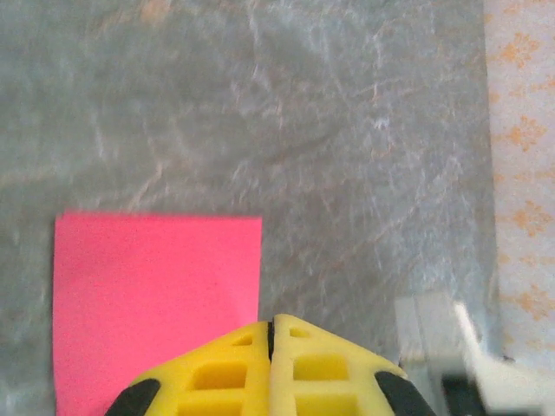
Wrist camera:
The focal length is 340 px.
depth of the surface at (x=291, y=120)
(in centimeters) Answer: ~21.7 cm.
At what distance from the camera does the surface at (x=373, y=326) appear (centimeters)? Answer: ~27.5 cm.
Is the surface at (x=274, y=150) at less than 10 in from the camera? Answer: Yep.
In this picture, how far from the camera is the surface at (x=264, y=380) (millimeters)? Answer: ~61 mm.
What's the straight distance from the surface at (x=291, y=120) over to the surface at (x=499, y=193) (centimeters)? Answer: ~52.6 cm.
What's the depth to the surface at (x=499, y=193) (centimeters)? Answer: ~58.3 cm.
